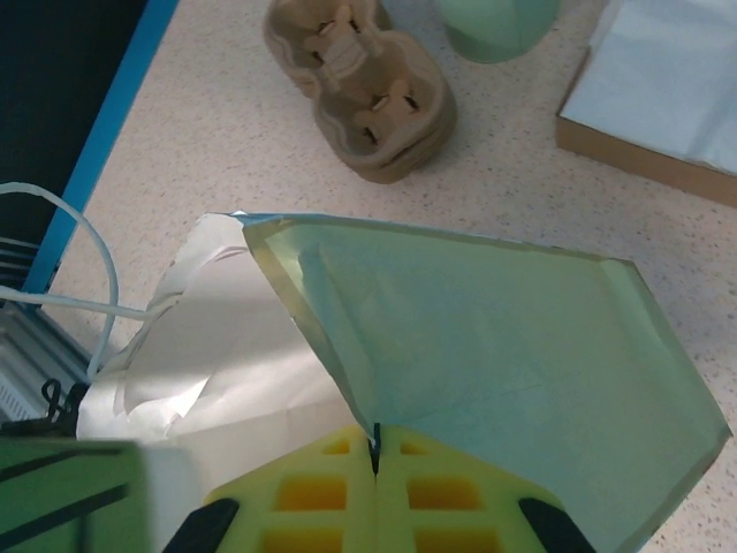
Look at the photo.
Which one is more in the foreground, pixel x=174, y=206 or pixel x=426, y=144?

pixel x=426, y=144

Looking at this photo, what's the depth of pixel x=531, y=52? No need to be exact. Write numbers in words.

sixteen inches

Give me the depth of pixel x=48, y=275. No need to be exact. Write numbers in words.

twenty-six inches

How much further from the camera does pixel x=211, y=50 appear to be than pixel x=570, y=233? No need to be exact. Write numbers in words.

eight inches

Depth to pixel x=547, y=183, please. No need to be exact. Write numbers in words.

fifteen inches

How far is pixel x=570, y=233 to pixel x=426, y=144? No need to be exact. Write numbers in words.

five inches

